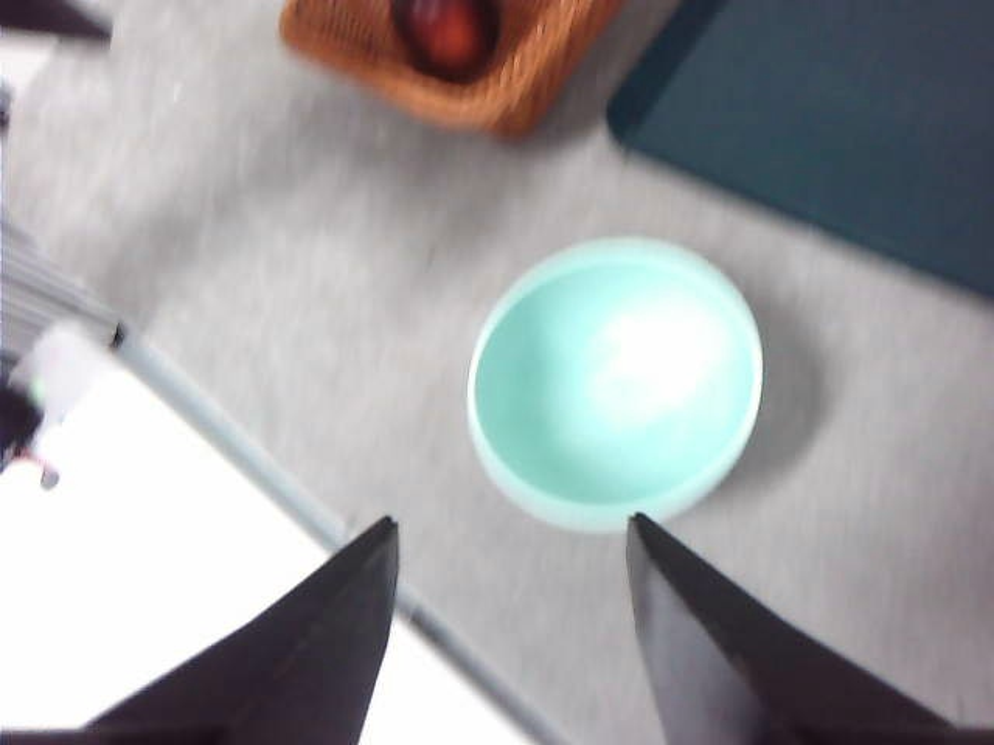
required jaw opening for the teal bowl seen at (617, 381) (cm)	12
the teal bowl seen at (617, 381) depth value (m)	0.34
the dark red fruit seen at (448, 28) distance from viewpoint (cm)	39
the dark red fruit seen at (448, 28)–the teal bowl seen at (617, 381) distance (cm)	22
